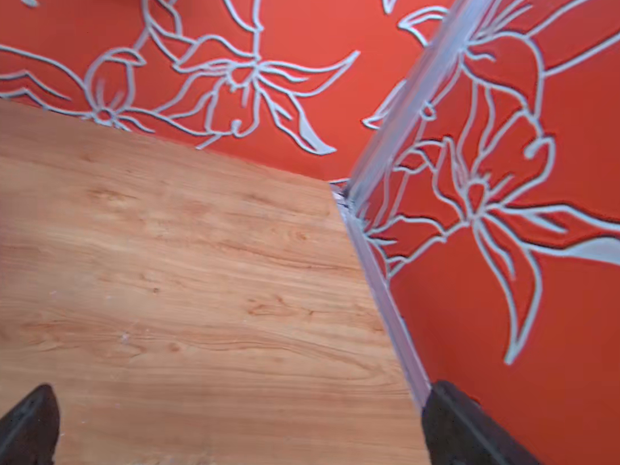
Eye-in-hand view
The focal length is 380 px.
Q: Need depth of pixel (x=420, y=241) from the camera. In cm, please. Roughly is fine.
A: 58
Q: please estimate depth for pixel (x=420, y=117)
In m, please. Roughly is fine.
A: 0.63
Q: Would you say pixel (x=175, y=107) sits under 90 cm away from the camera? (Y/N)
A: Y
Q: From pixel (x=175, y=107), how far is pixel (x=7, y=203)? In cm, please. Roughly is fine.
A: 29
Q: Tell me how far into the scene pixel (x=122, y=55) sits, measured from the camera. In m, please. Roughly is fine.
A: 0.52
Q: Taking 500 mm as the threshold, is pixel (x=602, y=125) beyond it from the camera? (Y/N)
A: N
